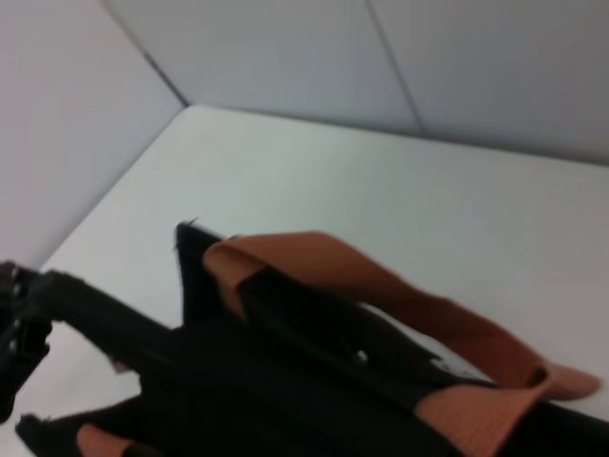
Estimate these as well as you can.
distance camera to the spot at <520, 26>:
38.5 cm
sensor-to-spot at <310, 75> distance:
58.1 cm
range the spot at <579, 305> to the spot at <368, 247>:
17.1 cm
front-most of the spot at <368, 247>, the spot at <169, 174>:
the spot at <368, 247>
closer one (the spot at <579, 305>, the spot at <444, 135>):
the spot at <579, 305>
lens-to-spot at <345, 27> distance:
49.1 cm
